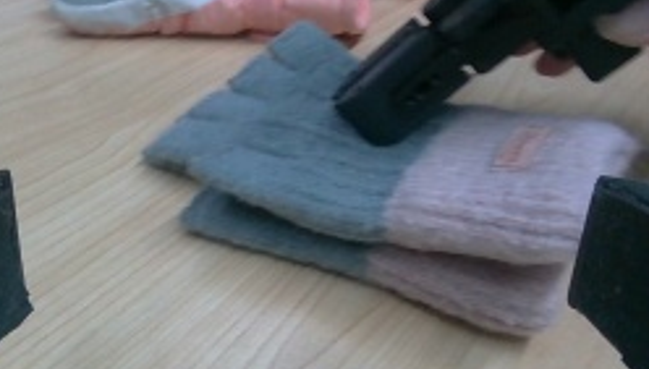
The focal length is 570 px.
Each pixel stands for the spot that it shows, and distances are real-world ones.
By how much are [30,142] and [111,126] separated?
0.116ft

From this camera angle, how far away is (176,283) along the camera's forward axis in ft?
0.56

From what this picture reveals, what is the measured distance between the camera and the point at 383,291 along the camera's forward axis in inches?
6.95

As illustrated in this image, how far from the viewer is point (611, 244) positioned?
0.09 m

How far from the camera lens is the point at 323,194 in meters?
0.18

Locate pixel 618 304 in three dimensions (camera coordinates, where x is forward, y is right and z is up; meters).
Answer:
(0.088, 0.042, -0.017)

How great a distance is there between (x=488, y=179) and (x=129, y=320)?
0.363 ft

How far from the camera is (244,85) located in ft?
0.78

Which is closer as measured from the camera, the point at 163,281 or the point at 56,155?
the point at 163,281

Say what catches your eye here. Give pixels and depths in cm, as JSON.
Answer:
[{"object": "stacked grey-and-pink knit gloves", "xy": [370, 189], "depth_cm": 18.0}]

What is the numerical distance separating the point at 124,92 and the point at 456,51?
164 millimetres

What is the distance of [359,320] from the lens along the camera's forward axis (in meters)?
0.17

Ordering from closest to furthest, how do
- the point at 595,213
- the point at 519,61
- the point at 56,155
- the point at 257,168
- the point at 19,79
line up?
the point at 595,213 < the point at 257,168 < the point at 56,155 < the point at 19,79 < the point at 519,61

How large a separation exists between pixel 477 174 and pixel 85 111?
17.8cm

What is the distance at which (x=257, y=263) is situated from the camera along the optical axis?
7.14 inches

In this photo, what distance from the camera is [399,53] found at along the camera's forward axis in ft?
0.62

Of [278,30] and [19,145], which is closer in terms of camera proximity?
[19,145]

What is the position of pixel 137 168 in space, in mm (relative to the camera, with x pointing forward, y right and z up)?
(218, -75, 6)
